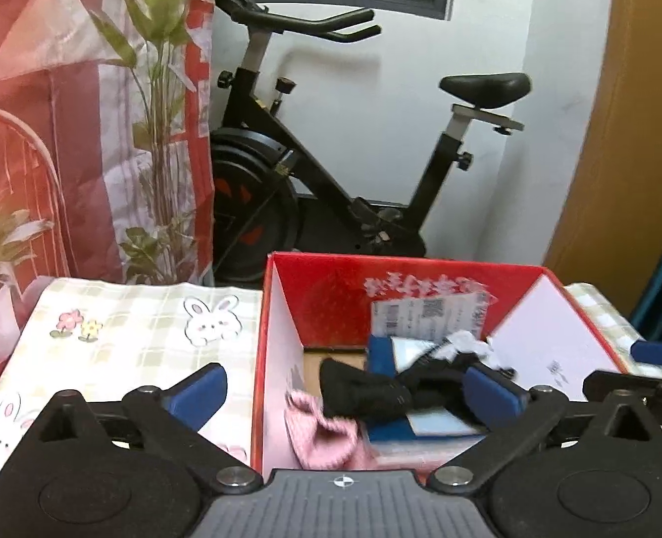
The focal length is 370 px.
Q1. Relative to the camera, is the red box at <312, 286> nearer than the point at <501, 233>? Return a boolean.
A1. true

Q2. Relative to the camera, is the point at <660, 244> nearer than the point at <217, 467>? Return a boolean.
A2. false

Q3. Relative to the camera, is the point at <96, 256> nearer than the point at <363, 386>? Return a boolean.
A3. false

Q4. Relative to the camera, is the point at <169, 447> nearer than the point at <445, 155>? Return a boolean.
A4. true

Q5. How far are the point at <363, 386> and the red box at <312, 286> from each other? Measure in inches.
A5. About 4.8 inches, straight-line.

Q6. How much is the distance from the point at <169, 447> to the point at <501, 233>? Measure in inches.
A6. About 49.4 inches, straight-line.

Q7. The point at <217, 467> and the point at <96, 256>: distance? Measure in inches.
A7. I get 25.8 inches.

